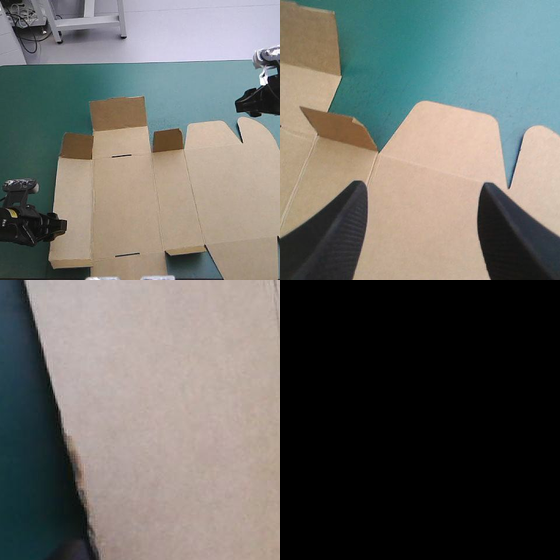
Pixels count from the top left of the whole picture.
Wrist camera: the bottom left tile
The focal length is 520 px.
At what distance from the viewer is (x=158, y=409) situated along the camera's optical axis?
0.205 metres

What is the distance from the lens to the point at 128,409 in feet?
0.664

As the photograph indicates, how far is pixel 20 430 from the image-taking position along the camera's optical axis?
0.195 metres

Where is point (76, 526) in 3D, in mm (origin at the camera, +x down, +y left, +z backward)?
(40, 23, -200)

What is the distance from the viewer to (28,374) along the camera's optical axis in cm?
19.4

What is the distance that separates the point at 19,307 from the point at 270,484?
0.392 ft

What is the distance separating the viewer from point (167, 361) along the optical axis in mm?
205

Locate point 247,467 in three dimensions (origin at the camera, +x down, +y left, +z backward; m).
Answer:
(0.020, -0.044, -0.213)

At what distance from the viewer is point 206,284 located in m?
0.206

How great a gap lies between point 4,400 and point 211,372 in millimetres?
79

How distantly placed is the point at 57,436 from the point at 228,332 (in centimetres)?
7.8

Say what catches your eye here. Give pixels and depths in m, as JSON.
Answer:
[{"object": "box", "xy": [179, 368], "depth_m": 0.206}]

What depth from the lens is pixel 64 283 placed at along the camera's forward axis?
0.195m

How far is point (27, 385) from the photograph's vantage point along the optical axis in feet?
0.638
